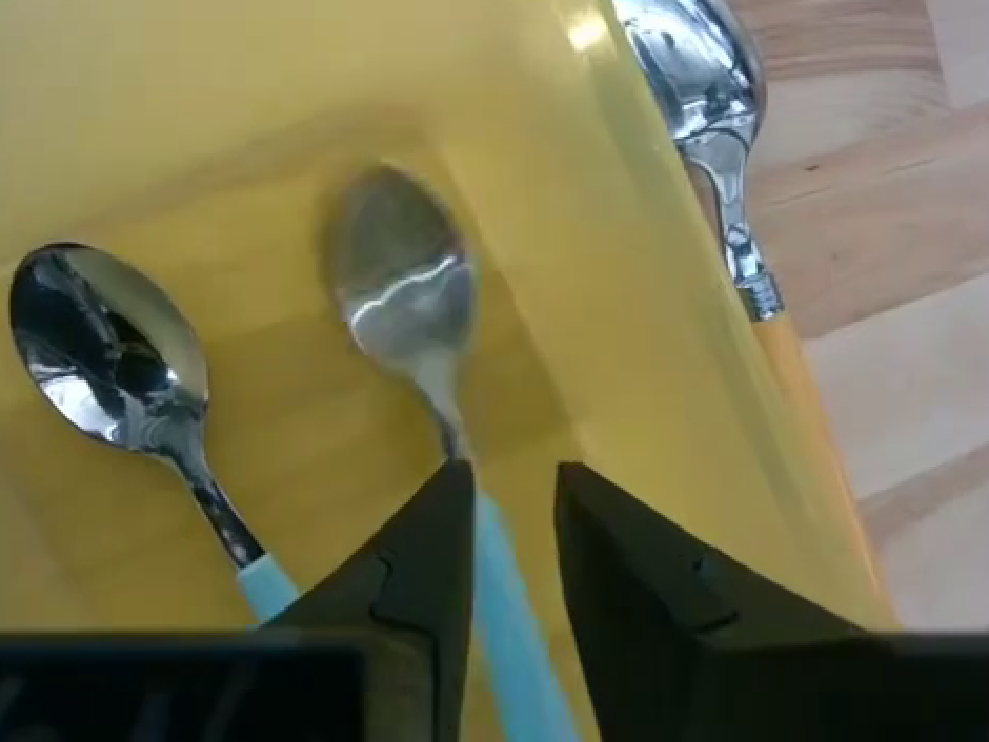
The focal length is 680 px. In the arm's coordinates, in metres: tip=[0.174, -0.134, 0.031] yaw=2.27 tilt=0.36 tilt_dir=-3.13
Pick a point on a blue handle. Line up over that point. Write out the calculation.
Blue handle: at (491, 553)
Going straight down, the gripper lands at: (459, 444)
Offset right in the image ≈ 0.002 m
Offset up in the image ≈ -0.019 m
Image right, in the arm's axes = (cos(yaw), sin(yaw)) = (cos(2.27), sin(2.27)) = (-0.644, 0.765)
Image up, in the arm's axes = (-sin(yaw), cos(yaw)) = (-0.765, -0.644)
Move = offset right × image right + offset up × image up = 0.002 × (-0.644, 0.765) + (-0.019) × (-0.765, -0.644) = (0.013, 0.014) m
Goal = tip + move = (0.174, -0.134) + (0.013, 0.014) = (0.187, -0.120) m
Distance to move = √(0.013² + 0.014²) = 0.019 m
Lined up to begin with (within 0.02 m)? 0.019 < 0.02, so yes
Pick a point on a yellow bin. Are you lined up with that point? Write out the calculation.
Yellow bin: at (26, 112)
Going straight down, the gripper lands at: (459, 444)
Offset right in the image ≈ -0.084 m
Offset up in the image ≈ 0.068 m
Image right, in the arm's axes = (cos(yaw), sin(yaw)) = (cos(2.27), sin(2.27)) = (-0.644, 0.765)
Image up, in the arm's axes = (-sin(yaw), cos(yaw)) = (-0.765, -0.644)
Move = offset right × image right + offset up × image up = -0.084 × (-0.644, 0.765) + 0.068 × (-0.765, -0.644) = (0.002, -0.108) m
Goal = tip + move = (0.174, -0.134) + (0.002, -0.108) = (0.176, -0.242) m
Distance to move = √(0.002² + (-0.108)²) = 0.108 m
Lined up (within 0.02 m)? 0.108 ≥ 0.02, so no
